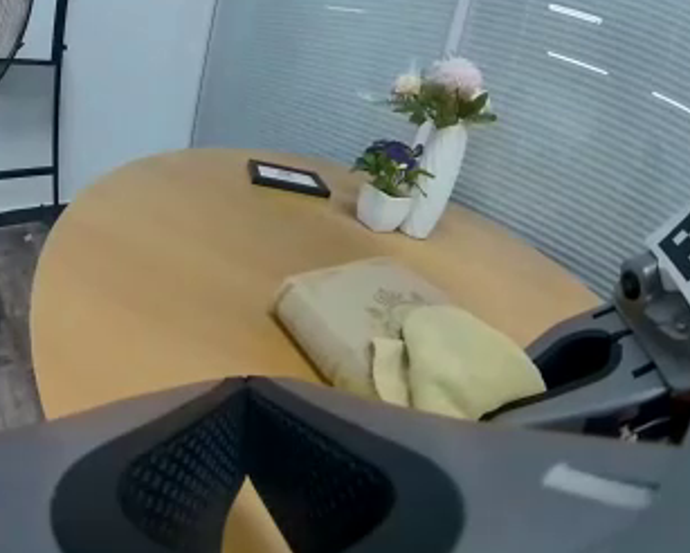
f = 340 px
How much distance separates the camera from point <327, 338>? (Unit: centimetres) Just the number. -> 26.3
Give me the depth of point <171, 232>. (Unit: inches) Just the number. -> 13.9
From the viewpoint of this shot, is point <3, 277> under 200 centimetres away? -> yes
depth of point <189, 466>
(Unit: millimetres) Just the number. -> 72
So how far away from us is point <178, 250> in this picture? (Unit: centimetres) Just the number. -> 33.0
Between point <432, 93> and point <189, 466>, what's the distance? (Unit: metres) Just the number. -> 0.575
